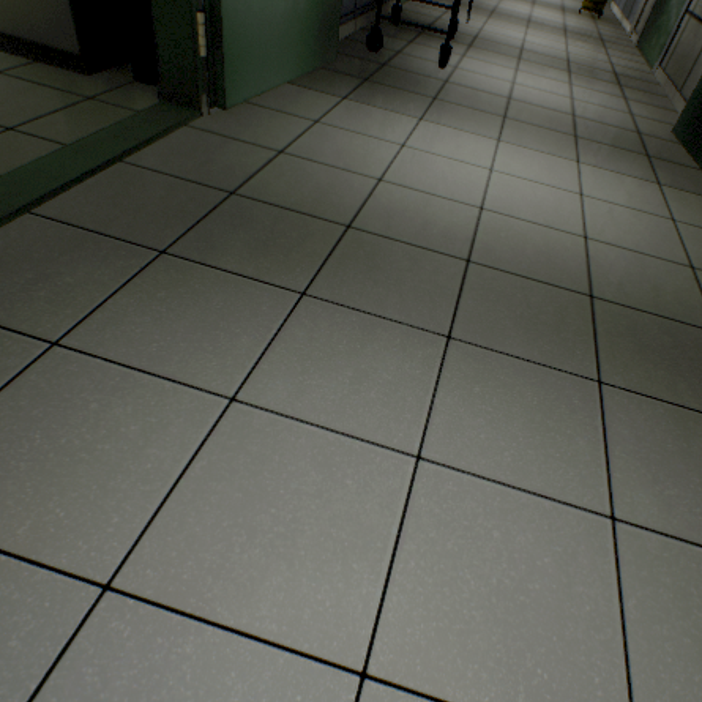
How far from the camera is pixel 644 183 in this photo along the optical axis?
2.89 metres

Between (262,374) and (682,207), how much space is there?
2627 mm

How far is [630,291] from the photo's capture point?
1981 millimetres

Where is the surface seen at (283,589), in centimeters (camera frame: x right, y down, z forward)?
(-13, 47, 100)

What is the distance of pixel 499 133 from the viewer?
3.16 meters

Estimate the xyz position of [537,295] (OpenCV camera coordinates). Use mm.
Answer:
(712, -210, 1868)

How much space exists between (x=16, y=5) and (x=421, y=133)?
214 centimetres

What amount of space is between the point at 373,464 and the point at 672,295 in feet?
5.18

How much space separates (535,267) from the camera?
2018 mm

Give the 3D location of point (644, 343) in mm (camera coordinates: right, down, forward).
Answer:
(1059, -29, 1735)

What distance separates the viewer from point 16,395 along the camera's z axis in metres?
1.27

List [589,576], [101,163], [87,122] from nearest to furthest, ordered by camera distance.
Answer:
[589,576] → [101,163] → [87,122]

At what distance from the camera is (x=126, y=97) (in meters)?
2.71

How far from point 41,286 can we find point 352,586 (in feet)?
4.10

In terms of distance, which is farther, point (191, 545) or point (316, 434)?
point (316, 434)

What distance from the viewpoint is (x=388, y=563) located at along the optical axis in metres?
1.06

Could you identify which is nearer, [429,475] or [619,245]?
[429,475]

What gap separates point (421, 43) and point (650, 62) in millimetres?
3033

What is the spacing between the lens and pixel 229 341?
4.88 ft

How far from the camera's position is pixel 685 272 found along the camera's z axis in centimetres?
216

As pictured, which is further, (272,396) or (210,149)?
(210,149)

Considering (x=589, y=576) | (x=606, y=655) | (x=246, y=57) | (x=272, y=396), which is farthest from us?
(x=246, y=57)

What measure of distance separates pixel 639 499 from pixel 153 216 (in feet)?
6.00
